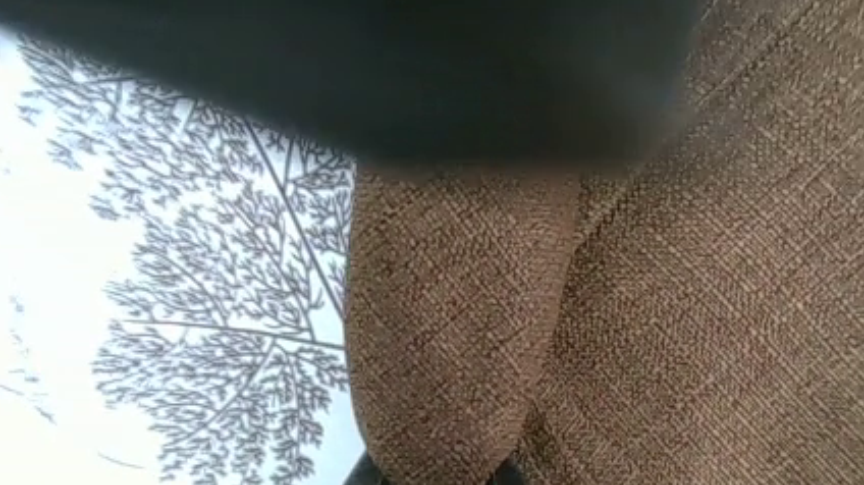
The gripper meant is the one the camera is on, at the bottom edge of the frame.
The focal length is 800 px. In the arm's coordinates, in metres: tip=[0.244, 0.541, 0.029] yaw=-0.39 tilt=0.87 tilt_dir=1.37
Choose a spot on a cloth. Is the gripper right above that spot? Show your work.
Cloth: at (789, 359)
Where the gripper would land: (449, 457)
Offset right in the picture ≈ 0.061 m
Offset up in the picture ≈ 0.019 m
Picture right, in the arm's axes = (cos(yaw), sin(yaw)) = (cos(-0.39), sin(-0.39)) = (0.925, -0.380)
Picture up, in the arm's axes = (-sin(yaw), cos(yaw)) = (0.380, 0.925)
Move = offset right × picture right + offset up × picture up = 0.061 × (0.925, -0.380) + 0.019 × (0.380, 0.925) = (0.064, -0.006) m
New position = tip + move = (0.244, 0.541) + (0.064, -0.006) = (0.308, 0.535) m
Length of the move = √(0.064² + (-0.006)²) = 0.064 m
Lined up (within 0.02 m)? 0.064 ≥ 0.02, so no
